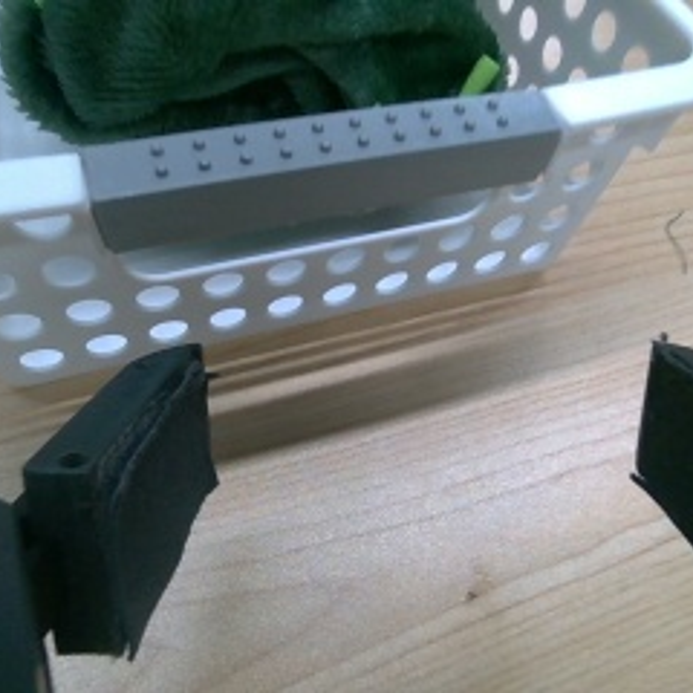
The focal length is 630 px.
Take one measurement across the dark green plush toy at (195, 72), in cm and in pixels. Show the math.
Physical size ~ 10.8 cm
Edges: (4, 72), (472, 72)
Size in the image = 472 - 4 = 468 px
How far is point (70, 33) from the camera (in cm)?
12.1
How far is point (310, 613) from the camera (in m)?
0.131
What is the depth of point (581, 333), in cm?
17.7
